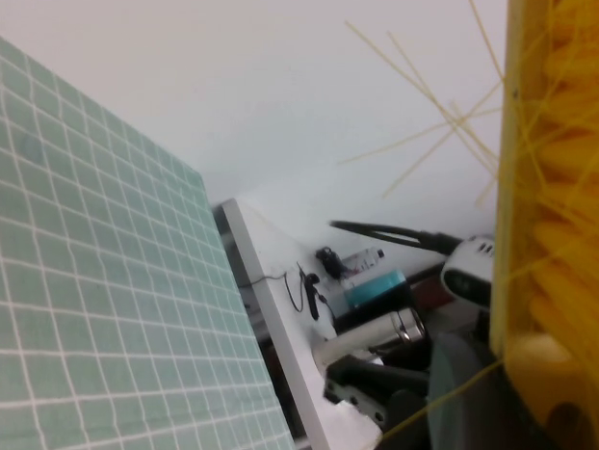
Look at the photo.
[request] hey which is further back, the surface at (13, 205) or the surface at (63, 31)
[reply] surface at (63, 31)
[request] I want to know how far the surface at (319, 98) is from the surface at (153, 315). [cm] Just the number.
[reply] 44
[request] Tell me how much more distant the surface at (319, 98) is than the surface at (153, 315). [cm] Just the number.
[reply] 22
